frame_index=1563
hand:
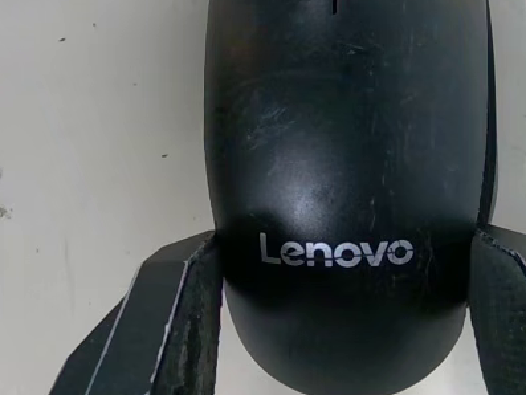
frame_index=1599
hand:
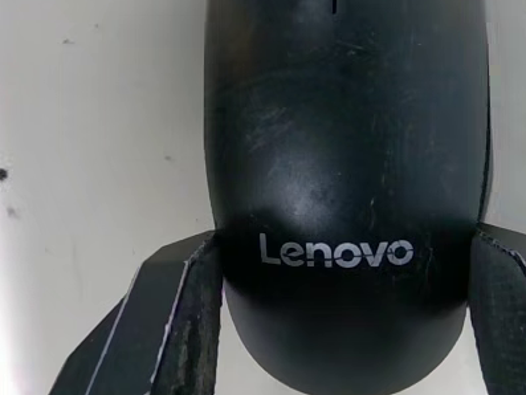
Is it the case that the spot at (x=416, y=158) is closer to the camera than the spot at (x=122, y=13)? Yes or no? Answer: yes
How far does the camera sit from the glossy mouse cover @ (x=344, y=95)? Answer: about 8.5 cm
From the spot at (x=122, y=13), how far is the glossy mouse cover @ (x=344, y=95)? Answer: about 7.7 cm
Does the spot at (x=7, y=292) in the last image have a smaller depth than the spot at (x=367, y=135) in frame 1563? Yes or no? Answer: no
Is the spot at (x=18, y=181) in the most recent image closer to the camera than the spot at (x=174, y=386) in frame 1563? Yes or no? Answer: no
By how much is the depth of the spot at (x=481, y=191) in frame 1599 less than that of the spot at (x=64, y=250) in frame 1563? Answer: 3.7 cm
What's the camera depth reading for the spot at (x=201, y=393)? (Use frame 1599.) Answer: about 7.7 cm
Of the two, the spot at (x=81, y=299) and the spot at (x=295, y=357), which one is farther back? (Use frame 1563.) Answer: the spot at (x=81, y=299)
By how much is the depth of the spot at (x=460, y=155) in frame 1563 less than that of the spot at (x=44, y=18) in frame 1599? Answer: 5.1 cm
